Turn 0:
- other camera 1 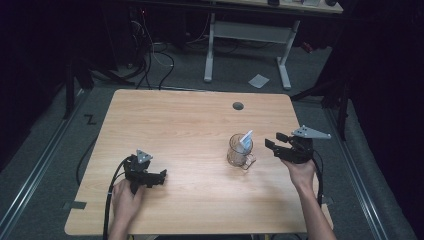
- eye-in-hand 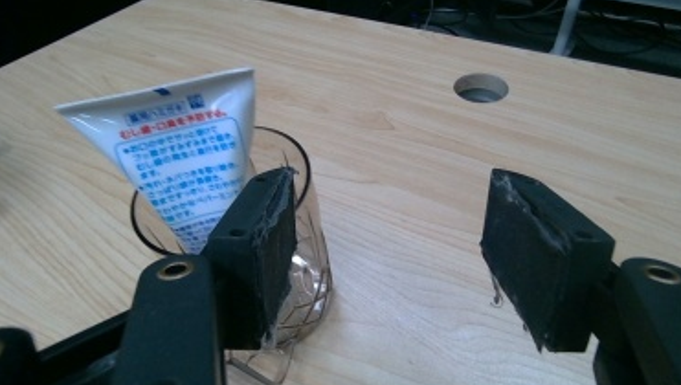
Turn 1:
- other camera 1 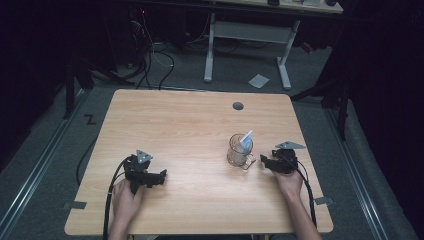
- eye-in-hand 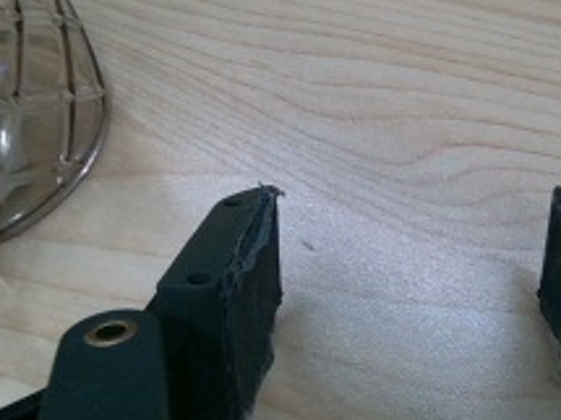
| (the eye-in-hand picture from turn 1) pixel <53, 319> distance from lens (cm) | 12.1 |
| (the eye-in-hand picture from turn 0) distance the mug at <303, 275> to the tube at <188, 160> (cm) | 7.9 |
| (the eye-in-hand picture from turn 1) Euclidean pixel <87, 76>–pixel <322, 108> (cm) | 5.3 |
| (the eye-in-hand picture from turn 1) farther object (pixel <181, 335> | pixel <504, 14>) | pixel <504, 14> |
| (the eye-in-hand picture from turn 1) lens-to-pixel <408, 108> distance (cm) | 13.2 |
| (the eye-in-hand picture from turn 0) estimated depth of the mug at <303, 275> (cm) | 19.0 |
